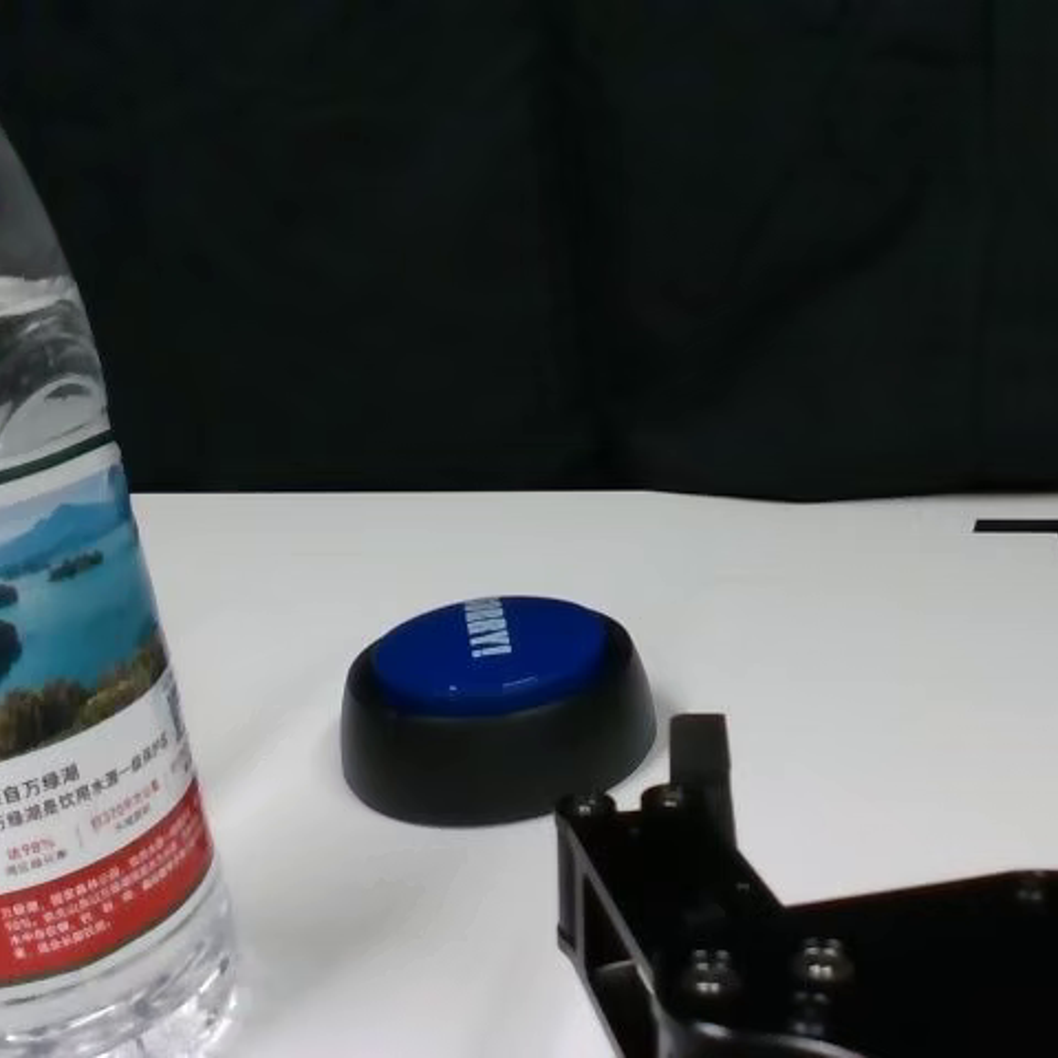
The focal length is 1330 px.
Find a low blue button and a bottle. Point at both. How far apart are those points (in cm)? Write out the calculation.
Low blue button: at (503, 655), depth ≈ 35.1 cm
Bottle: at (82, 902), depth ≈ 23.9 cm
Difference across the image ≈ 7.0 cm
Depth difference = 35.1 - 23.9 = 11.2 cm
Straight-line distance = sqrt(difference across the image^2 + depth difference^2) = sqrt(7.0^2 + 11.2^2) = 13.2 cm
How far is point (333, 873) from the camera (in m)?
0.328
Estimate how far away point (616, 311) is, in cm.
58.2
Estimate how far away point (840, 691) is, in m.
0.401
